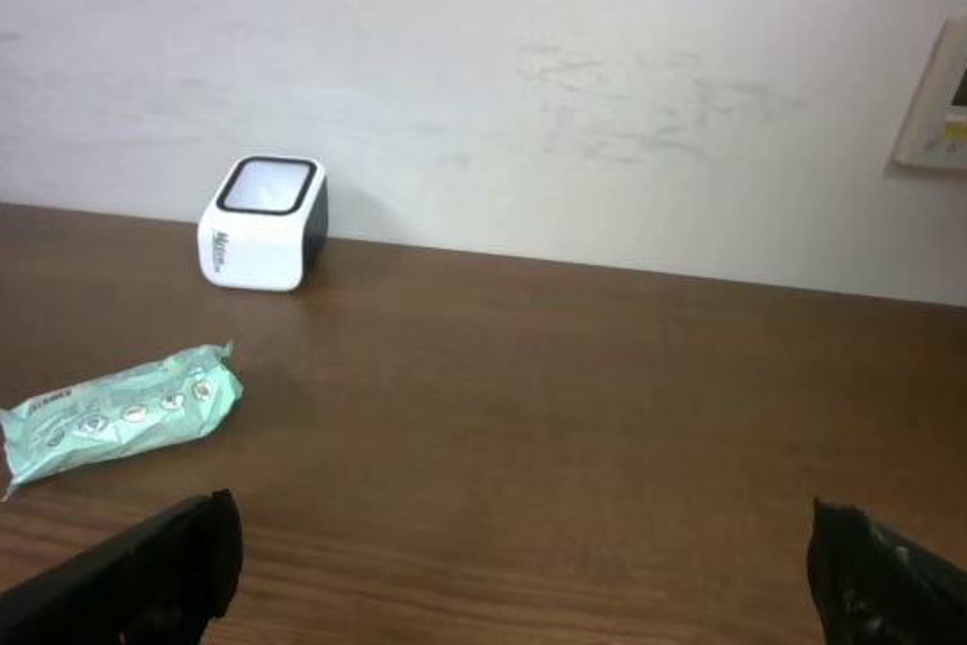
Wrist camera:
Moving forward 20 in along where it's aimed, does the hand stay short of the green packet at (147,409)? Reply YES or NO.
NO
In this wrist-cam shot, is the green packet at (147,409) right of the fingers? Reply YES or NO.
NO
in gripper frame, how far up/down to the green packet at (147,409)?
4.2 in down
